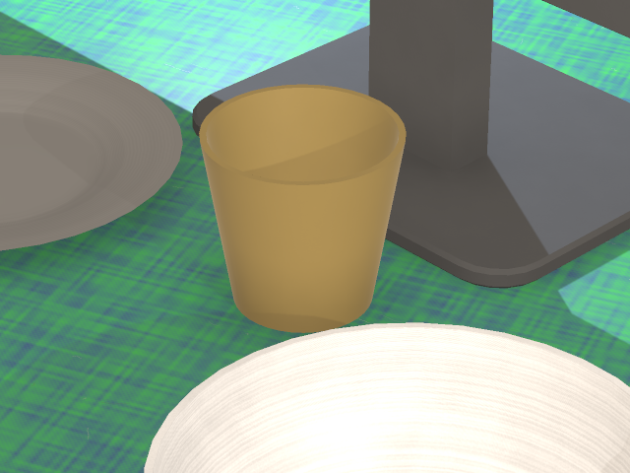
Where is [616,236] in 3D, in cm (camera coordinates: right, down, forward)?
(13.8, 0.0, 112.5)

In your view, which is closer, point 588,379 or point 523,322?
point 588,379

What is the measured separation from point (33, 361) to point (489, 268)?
8.02 inches

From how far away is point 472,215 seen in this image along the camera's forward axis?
3.681 feet

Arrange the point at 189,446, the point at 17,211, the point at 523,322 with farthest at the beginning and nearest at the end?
the point at 17,211 > the point at 523,322 > the point at 189,446

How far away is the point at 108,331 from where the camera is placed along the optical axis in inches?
41.67

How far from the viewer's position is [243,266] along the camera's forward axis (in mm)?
1047

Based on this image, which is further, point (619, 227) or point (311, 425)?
point (619, 227)

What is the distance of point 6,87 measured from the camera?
1.227m

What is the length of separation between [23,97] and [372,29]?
185 mm

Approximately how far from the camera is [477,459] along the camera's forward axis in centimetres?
93.7

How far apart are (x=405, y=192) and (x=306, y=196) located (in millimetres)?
138

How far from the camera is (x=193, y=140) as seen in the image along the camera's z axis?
3.942ft

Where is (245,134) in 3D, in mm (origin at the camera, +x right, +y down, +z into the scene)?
(-30, -44, 1074)

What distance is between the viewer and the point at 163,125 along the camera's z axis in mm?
1186

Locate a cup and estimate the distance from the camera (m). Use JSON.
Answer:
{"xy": [302, 228], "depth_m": 1.019}

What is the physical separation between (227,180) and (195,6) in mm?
325

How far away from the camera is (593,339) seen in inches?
41.48
